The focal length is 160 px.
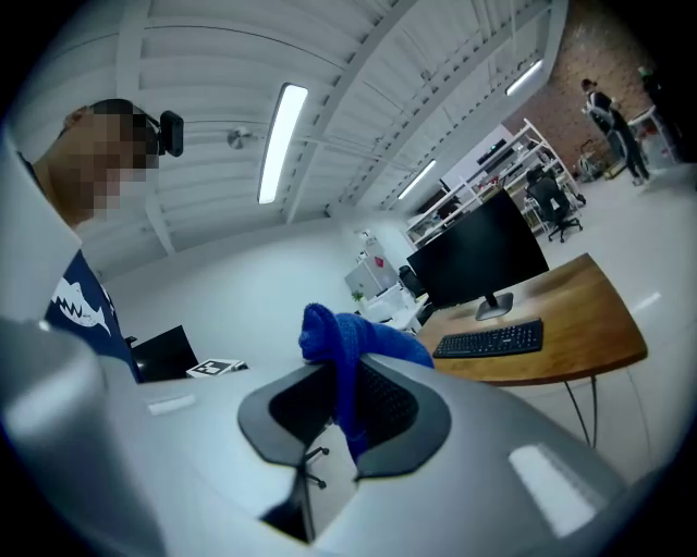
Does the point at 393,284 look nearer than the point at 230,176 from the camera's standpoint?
No

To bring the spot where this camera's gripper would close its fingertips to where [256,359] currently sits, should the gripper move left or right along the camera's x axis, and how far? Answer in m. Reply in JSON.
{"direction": "left", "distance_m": 1.027}

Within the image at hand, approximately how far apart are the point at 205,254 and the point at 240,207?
75.8 centimetres

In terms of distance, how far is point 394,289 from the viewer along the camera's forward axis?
1.598 m

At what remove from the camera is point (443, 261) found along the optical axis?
30.20 inches

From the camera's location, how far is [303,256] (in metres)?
2.413

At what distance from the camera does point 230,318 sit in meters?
1.576

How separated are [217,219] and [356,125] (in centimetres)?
218.0

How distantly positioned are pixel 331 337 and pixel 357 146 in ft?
9.065

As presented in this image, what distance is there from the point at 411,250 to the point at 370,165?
2.156 meters

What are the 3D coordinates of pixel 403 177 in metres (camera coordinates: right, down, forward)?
(1.282, -2.334, 3.566)

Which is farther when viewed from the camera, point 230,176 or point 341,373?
point 230,176

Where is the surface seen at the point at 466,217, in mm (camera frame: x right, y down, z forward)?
(498, -244, 600)

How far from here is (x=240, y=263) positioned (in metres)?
1.886

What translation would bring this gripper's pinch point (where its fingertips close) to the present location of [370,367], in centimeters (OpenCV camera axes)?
(1.8, 0.0, -2.1)

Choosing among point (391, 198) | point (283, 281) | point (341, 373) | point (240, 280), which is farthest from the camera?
point (391, 198)

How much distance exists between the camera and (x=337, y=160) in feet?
7.122

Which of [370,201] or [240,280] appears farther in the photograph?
[370,201]

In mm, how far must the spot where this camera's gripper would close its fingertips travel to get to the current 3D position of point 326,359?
14

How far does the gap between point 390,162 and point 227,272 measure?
3028 millimetres

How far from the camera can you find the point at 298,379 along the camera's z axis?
68mm

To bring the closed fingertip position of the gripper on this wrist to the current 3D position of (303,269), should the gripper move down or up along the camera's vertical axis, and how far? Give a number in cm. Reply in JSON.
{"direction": "up", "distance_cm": 11.7}

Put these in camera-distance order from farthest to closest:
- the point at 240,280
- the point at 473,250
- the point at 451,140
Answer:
the point at 451,140
the point at 240,280
the point at 473,250

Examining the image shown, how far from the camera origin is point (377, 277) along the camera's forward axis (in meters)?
2.231

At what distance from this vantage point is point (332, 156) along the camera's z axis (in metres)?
2.047

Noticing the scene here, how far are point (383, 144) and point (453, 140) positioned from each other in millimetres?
1979

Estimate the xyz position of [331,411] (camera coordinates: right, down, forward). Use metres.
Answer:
(-0.013, 0.095, 0.093)
